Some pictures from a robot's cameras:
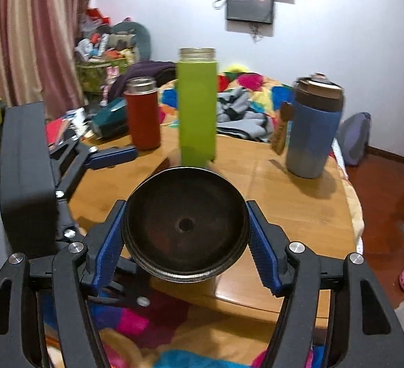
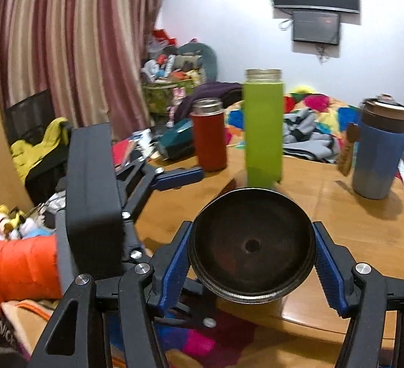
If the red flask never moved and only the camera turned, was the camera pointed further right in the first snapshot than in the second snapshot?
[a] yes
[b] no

a

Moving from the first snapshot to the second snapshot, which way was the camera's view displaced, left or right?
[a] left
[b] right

a

